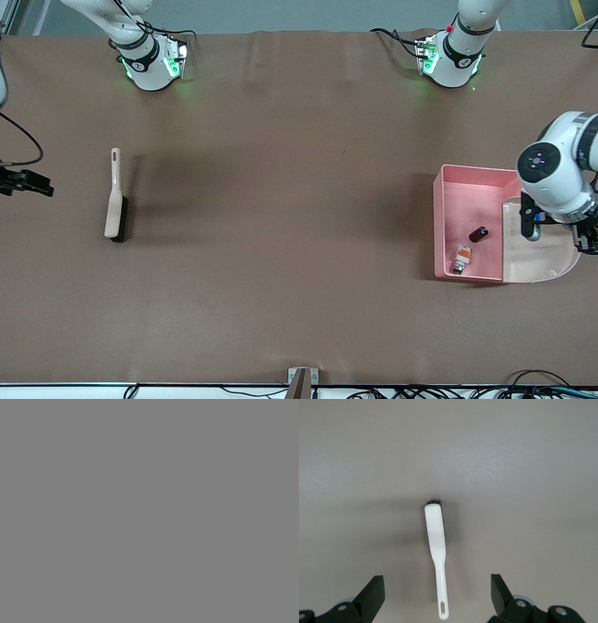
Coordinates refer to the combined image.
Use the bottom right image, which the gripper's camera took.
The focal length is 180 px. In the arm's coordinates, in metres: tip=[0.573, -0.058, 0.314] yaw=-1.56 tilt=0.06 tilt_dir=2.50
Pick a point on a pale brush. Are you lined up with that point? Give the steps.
Pale brush: pixel (435, 529)
Where the gripper would land: (448, 515)
Gap right in the image ≈ -0.031 m
Gap up in the image ≈ -0.030 m
Image right, in the arm's axes = (cos(yaw), sin(yaw)) = (cos(-1.56), sin(-1.56)) = (0.011, -1.000)
Image up, in the arm's axes = (-sin(yaw), cos(yaw)) = (1.000, 0.011)
Move = gap right * image right + gap up * image up = -0.031 * (0.011, -1.000) + (-0.030) * (1.000, 0.011) = (-0.030, 0.031) m
New position = tip + move = (0.573, -0.058) + (-0.030, 0.031) = (0.543, -0.027) m
Length of the move = sqrt((-0.030)^2 + 0.031^2) = 0.043 m
Lined up (within 0.02 m)? 0.043 >= 0.02, so no
